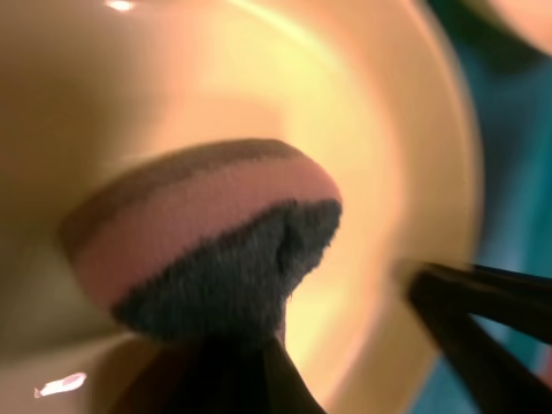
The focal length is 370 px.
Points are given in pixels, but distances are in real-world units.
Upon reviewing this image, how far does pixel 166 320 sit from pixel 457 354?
0.091m

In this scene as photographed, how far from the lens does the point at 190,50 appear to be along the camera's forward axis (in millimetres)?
75

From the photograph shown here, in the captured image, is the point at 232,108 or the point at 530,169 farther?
the point at 530,169

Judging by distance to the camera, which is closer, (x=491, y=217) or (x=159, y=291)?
(x=159, y=291)

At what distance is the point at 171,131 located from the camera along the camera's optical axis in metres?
0.079

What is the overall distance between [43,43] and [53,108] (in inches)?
0.44

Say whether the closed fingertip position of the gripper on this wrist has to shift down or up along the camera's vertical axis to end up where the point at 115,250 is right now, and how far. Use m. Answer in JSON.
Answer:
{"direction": "up", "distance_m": 0.025}

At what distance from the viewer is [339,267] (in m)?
0.119

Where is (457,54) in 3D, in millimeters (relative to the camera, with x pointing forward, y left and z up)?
(120, -55, 47)

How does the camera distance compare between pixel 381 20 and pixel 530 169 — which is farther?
pixel 530 169

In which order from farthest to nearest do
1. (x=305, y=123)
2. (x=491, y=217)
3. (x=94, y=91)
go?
(x=491, y=217) > (x=305, y=123) > (x=94, y=91)

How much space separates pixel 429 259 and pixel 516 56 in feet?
0.254

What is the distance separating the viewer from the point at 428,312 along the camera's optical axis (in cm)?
12.5

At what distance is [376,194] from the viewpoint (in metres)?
0.115

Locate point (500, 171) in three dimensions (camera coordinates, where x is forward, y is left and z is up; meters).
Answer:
(0.156, -0.088, 0.014)

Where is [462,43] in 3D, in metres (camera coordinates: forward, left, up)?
(0.120, -0.057, 0.050)

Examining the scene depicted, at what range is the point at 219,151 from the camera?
0.085 metres

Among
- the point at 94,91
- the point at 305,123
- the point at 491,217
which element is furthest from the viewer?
the point at 491,217

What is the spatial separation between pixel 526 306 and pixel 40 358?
4.89 inches

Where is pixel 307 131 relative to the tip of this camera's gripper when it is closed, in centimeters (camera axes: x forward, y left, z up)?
(0.1, -1.8, 5.3)

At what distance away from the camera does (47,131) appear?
0.218ft

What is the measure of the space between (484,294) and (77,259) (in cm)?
11.0

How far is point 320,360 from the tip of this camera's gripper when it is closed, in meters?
0.049

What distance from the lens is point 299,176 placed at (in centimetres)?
9.2

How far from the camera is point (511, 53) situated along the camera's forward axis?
0.134 m

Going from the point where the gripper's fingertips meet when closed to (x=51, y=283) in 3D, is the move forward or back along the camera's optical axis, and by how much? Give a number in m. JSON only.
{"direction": "back", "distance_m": 0.018}
